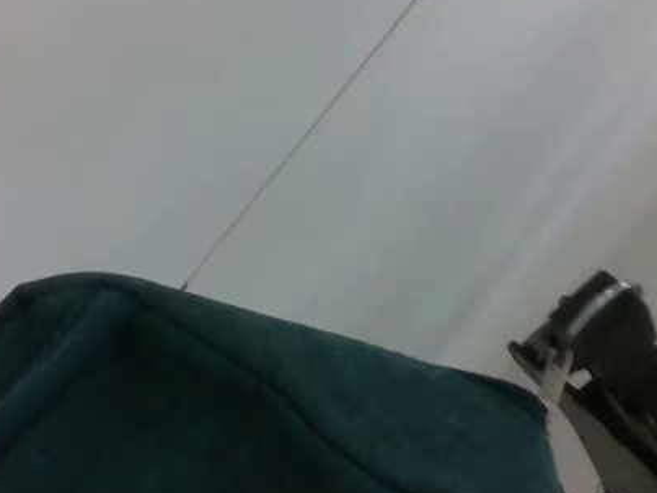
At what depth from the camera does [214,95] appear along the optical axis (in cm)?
60.3

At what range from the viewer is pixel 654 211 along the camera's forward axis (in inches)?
70.45

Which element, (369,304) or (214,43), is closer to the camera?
(214,43)

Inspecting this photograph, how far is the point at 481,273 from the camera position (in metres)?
1.26

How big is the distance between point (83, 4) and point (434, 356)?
3.042 feet

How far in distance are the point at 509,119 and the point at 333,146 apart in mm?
300

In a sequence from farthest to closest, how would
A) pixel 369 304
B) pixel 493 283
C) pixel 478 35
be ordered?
pixel 493 283 > pixel 369 304 > pixel 478 35

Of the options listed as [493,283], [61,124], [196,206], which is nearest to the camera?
[61,124]

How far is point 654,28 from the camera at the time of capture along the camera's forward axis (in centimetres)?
116.7

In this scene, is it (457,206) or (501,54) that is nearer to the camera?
(501,54)

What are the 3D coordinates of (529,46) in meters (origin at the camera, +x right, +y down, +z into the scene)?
(0.181, -0.181, 0.919)

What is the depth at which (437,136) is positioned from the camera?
889 millimetres

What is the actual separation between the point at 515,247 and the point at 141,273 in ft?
2.42

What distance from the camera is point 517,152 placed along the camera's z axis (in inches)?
42.36

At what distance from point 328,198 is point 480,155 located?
0.823 ft

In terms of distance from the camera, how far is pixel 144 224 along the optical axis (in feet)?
2.06

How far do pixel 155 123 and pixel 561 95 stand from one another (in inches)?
23.96

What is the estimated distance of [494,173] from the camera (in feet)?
3.48

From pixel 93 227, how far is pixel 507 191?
2.111 ft

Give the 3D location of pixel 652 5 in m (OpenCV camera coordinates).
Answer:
(0.351, -0.261, 1.112)

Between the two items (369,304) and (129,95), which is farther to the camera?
(369,304)

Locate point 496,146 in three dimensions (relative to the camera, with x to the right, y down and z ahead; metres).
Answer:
(0.169, -0.101, 1.014)

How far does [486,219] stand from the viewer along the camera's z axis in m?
1.13
